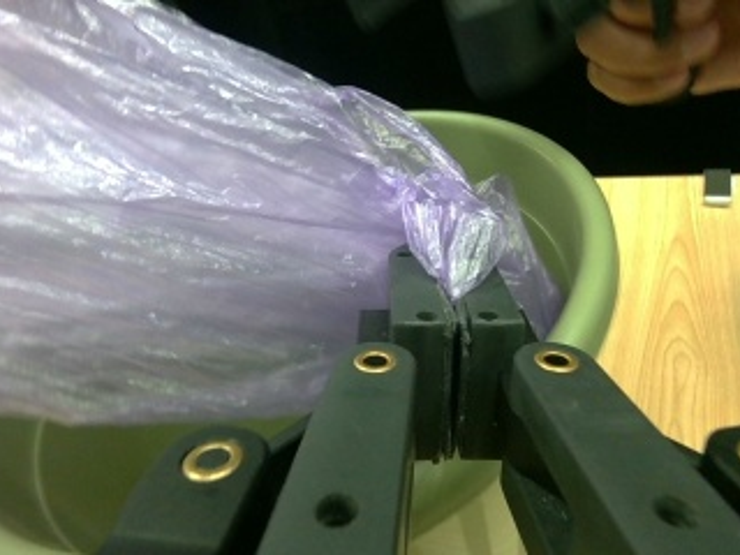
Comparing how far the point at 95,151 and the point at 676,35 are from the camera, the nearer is the point at 95,151.
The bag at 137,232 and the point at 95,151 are 1.0 in apart.
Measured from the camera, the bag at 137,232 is 4.5 in away.
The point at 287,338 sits 4.9 in from the camera.
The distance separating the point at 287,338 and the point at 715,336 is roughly 12.6 in.
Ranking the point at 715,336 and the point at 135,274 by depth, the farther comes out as the point at 715,336.
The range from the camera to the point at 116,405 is 4.6 in.
